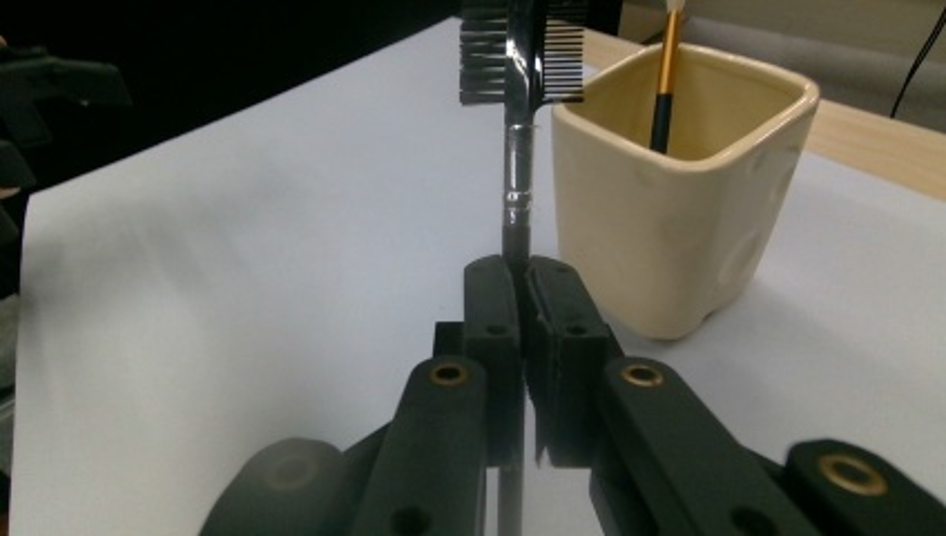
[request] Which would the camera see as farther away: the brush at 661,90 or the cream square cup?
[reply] The brush.
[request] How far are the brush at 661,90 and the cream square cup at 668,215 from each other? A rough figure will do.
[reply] 78 mm or so.
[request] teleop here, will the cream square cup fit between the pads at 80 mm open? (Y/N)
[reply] N
